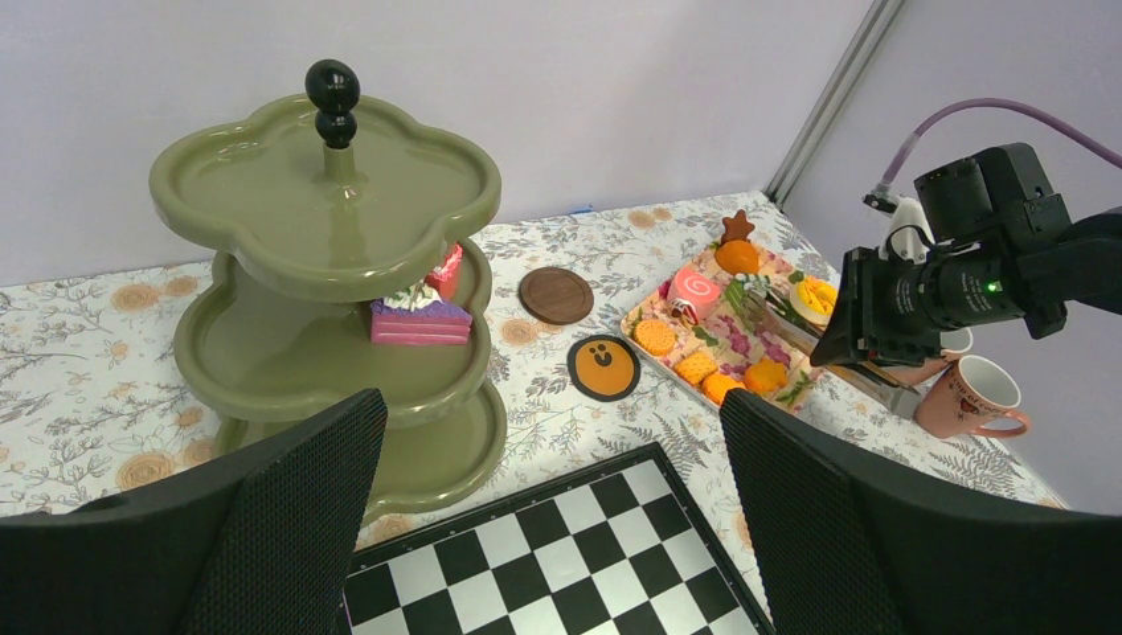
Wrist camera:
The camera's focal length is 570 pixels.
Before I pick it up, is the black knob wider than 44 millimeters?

no

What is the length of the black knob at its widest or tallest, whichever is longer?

close to 47 millimeters

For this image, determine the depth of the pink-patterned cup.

Somewhere near 597 millimeters.

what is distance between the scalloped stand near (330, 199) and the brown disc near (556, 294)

356 millimeters or so.

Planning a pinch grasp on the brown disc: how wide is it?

It measures about 92 millimeters.

